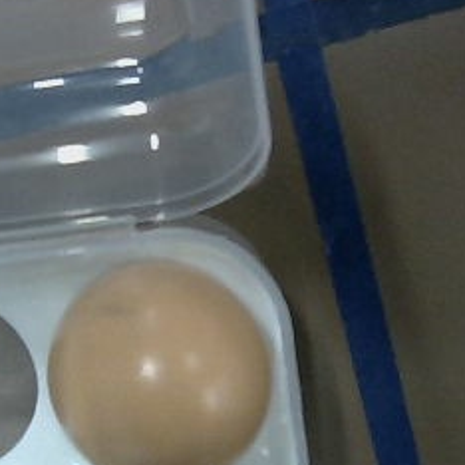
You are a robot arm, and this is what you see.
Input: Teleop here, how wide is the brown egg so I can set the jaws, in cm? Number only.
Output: 4.2
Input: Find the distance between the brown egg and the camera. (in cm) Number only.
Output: 16.1
